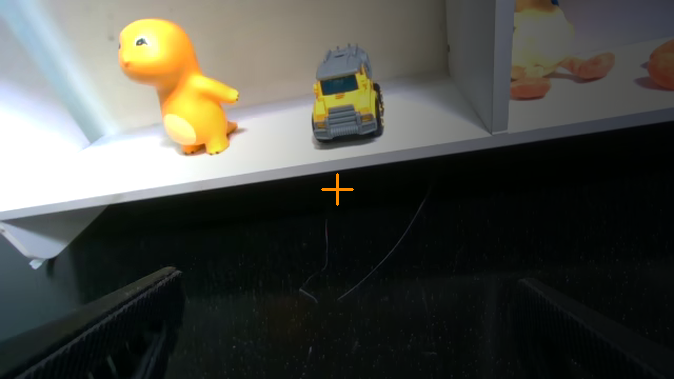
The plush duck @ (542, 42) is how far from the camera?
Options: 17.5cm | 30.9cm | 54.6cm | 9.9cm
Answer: 30.9cm
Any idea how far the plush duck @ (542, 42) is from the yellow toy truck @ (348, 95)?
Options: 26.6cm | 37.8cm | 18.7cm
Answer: 18.7cm
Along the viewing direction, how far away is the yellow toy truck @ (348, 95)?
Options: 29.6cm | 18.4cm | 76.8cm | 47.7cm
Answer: 29.6cm
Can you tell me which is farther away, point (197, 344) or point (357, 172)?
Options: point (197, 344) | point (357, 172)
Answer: point (357, 172)
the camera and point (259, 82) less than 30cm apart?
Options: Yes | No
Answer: No
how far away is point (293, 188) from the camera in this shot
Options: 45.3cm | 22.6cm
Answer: 45.3cm
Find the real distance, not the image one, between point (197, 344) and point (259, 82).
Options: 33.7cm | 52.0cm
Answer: 33.7cm
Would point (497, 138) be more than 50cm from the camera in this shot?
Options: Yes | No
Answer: No
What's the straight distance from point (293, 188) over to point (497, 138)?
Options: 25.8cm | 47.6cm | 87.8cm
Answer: 25.8cm
